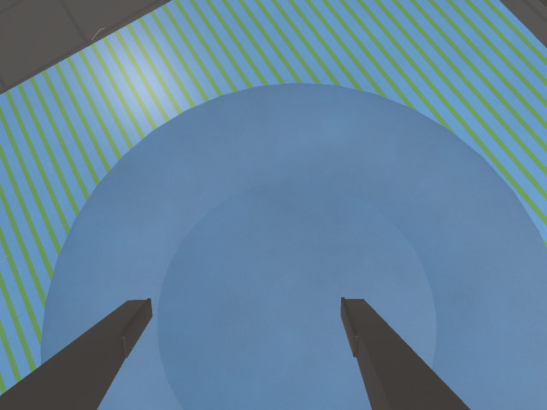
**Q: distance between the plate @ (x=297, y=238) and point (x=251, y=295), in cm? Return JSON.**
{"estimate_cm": 3.6}

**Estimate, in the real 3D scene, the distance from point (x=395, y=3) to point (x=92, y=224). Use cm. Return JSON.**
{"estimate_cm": 21.2}

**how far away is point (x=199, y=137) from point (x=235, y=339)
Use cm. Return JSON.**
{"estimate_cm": 10.3}

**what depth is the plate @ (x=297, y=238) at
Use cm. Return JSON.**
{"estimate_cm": 18.7}

